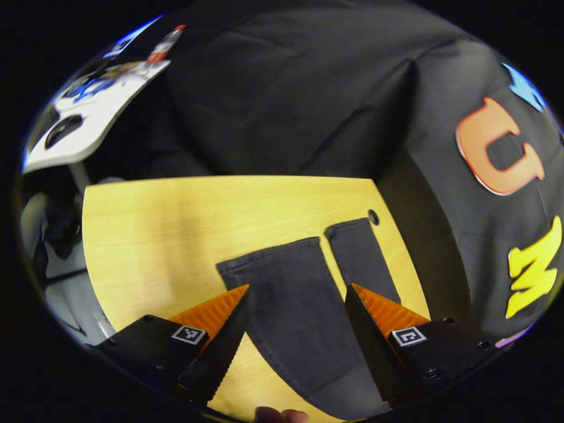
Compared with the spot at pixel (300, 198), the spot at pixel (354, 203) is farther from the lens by 9.6 cm.
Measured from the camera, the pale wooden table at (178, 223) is 22.0 cm away.
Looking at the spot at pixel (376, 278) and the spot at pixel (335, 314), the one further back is the spot at pixel (376, 278).
